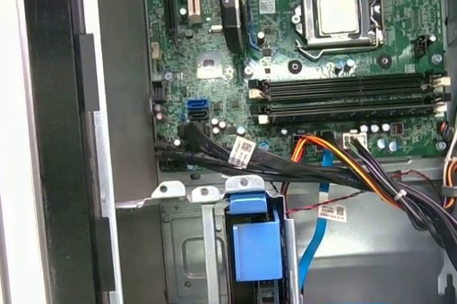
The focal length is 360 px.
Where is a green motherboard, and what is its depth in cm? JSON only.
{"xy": [193, 63], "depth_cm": 29.6}
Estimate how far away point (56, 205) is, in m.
0.143
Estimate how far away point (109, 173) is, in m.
0.150
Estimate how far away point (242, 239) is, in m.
0.161
